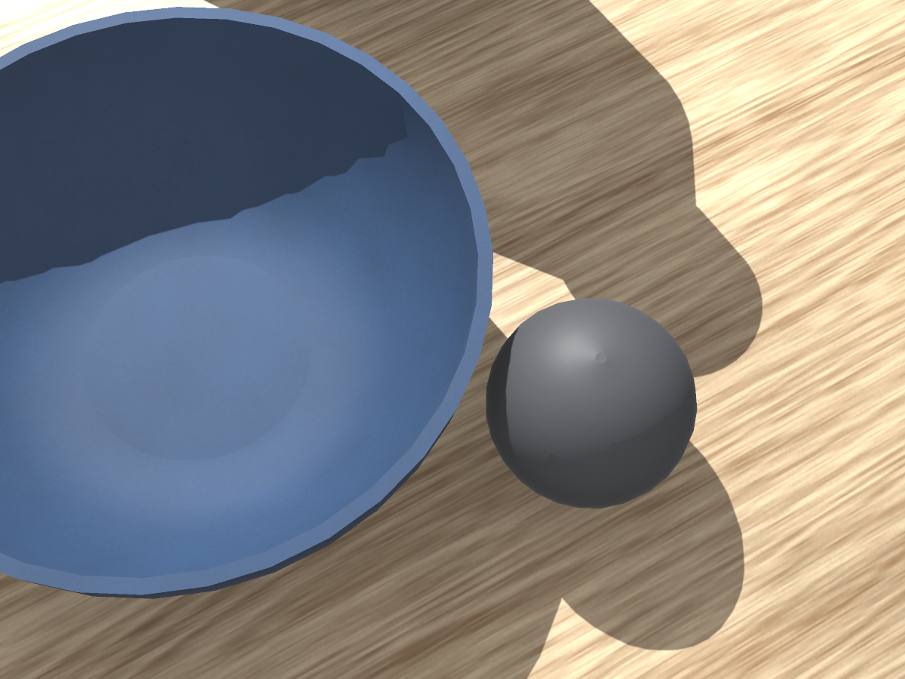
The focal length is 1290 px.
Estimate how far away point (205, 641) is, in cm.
26.4
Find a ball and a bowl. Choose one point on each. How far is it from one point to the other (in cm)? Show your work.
Ball: at (590, 403), depth ≈ 24.3 cm
Bowl: at (220, 297), depth ≈ 29.5 cm
Gap in the image plane ≈ 8.2 cm
Depth gap = 29.5 - 24.3 = 5.2 cm
Straight-line distance = sqrt(gap in the image plane^2 + depth gap^2) = sqrt(8.2^2 + 5.2^2) = 9.7 cm
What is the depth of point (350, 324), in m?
0.29
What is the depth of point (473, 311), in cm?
24.9
